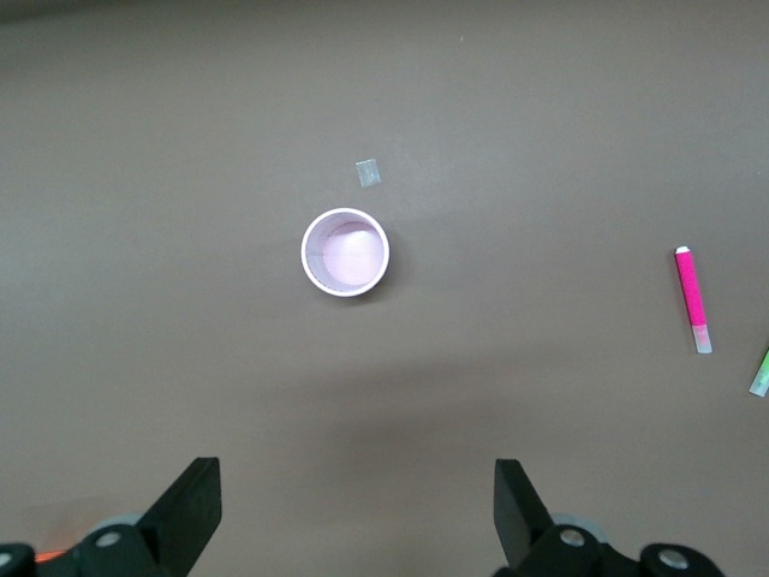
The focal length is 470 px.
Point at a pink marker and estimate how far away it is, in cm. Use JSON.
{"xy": [692, 297], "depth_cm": 55.1}
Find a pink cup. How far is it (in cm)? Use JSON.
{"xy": [345, 251], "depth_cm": 54.5}
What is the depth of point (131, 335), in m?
0.583
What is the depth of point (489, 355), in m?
0.569
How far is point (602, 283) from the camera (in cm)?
55.6
